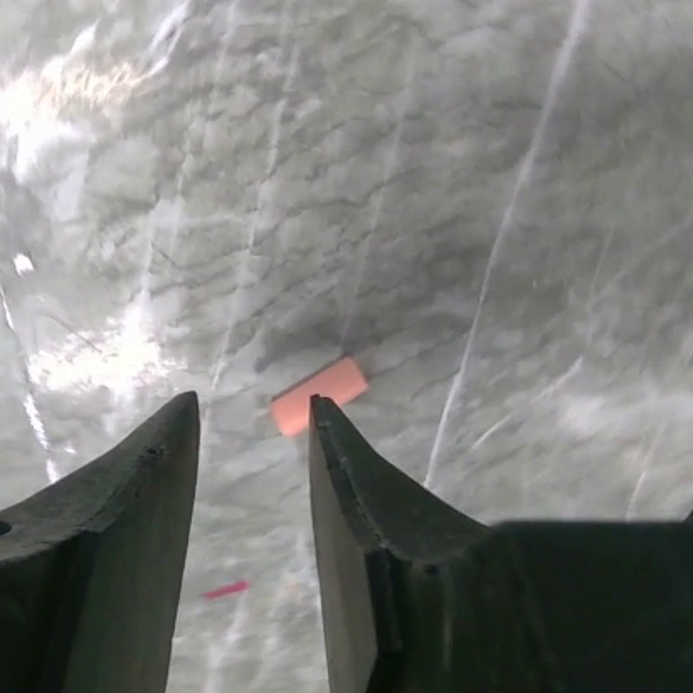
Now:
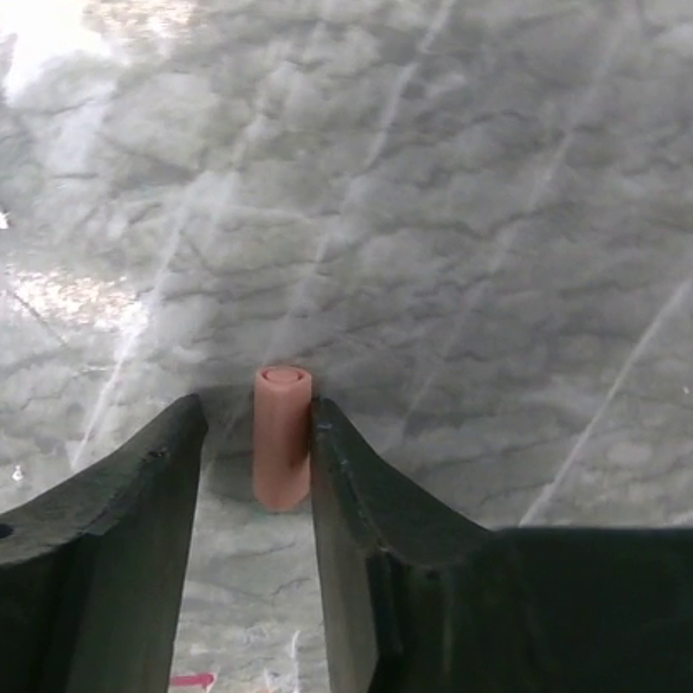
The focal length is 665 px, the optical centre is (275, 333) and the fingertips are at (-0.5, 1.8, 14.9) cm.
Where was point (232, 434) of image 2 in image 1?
[219, 384]
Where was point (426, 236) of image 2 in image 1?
[321, 212]
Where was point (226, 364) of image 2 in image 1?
[203, 332]
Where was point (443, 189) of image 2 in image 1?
[324, 177]
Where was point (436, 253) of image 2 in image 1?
[331, 222]
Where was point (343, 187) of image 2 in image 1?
[256, 191]
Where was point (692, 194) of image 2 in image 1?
[495, 145]
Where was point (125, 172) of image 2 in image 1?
[106, 212]
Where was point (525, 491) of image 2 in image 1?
[442, 383]
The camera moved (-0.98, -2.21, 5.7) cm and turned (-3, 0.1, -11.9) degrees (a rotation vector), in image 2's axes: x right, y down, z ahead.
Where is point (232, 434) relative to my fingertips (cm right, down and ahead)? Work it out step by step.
Same point in image 1: (219, 384)
Lens distortion: small
With the camera's turn undone = (219, 384) rotated by (3, -0.1, 11.9) degrees = (212, 337)
Shift in y = 337 - 434 = -97 px
Pixels from centre = 337 - 333 = 4 px
Depth = (focal length × move down - pixels from centre × move ahead) / shift = (665 × (-2.21) - 4 × 5.7) / (-97) = (-1469.65 - 22.8) / (-97) = -1492.45 / (-97) = 15.4 cm
Right of the camera = (x - centre x) × depth / focal length = (232 - 275) × 15.4 / 665 = -1.0 cm
Down from the camera = (y - centre y) × depth / focal length = (434 - 333) × 15.4 / 665 = 2.3 cm
Offset = (right, down, depth) - fingertips = (-1.0, 2.3, 15.4) - (-0.5, 1.8, 14.9) = (-0.5, 0.5, 0.5) cm
Between the fingers? yes
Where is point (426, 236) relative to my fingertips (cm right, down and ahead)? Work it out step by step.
Same point in image 1: (321, 212)
Lens distortion: small
With the camera's turn undone = (321, 212) rotated by (3, -0.1, 11.9) degrees = (348, 188)
Shift in x = 348 - 426 = -78 px
Pixels from centre = 348 - 275 = 73 px
Depth = (focal length × move right - pixels from centre × move ahead) / shift = (665 × (-0.98) - 73 × 5.7) / (-78) = (-651.7 - 416.1) / (-78) = -1067.8 / (-78) = 13.7 cm
Right of the camera = (x - centre x) × depth / focal length = (426 - 275) × 13.7 / 665 = 3.1 cm
Down from the camera = (y - centre y) × depth / focal length = (236 - 333) × 13.7 / 665 = -2.0 cm
Offset = (right, down, depth) - fingertips = (3.1, -2.0, 13.7) - (-0.5, 1.8, 14.9) = (3.6, -3.8, -1.2) cm
Between the fingers? no
